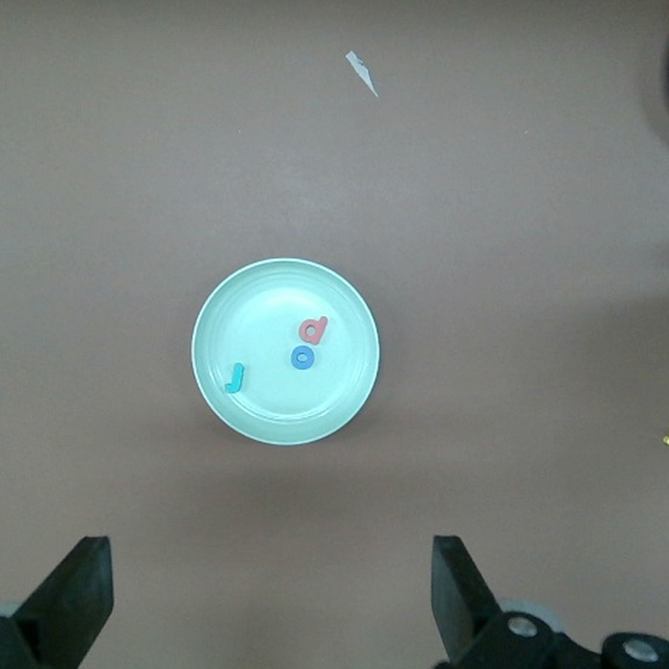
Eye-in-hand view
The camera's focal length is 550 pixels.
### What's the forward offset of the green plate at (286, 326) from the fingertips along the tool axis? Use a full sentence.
For the fingertips to be even with the green plate at (286, 326), the arm must advance 16.9 inches.

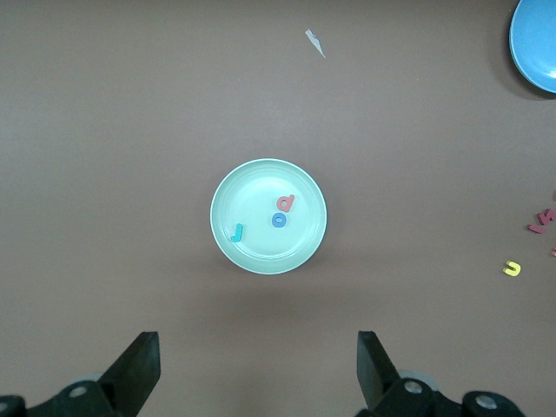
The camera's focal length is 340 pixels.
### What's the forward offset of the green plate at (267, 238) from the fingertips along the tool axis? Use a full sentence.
For the fingertips to be even with the green plate at (267, 238), the arm must advance 16.8 inches.

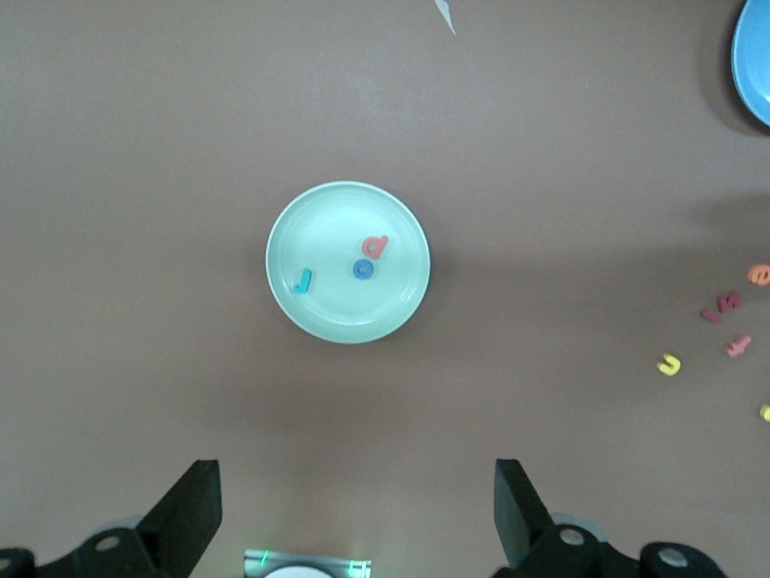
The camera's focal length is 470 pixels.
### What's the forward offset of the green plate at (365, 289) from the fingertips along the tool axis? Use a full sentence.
For the fingertips to be even with the green plate at (365, 289), the arm must advance 16.8 inches.

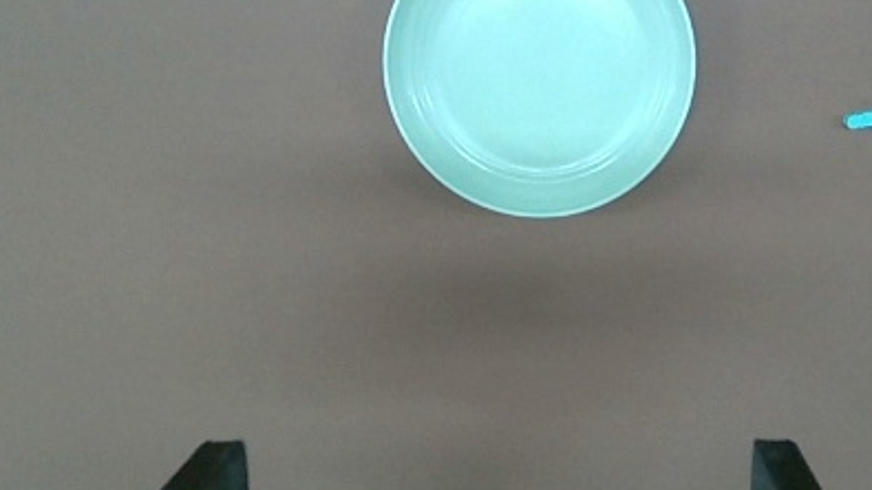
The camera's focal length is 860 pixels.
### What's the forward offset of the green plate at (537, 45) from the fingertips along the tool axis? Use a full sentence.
For the fingertips to be even with the green plate at (537, 45), the arm must advance 15.8 inches.

